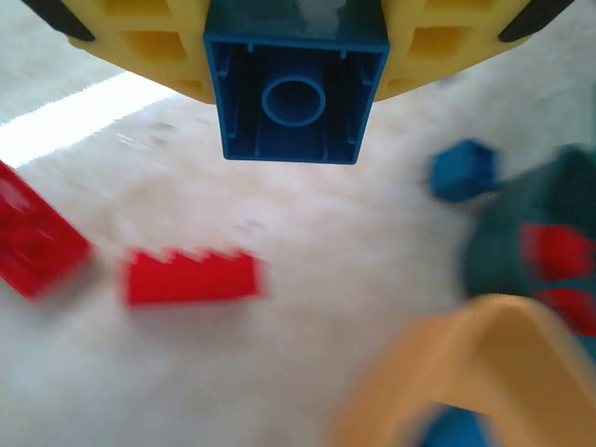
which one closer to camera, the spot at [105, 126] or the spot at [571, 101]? spot at [105, 126]
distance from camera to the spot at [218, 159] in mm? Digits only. 220
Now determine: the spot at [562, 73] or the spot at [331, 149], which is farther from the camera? spot at [562, 73]
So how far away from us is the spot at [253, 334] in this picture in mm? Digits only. 203
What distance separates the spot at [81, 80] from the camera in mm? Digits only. 196
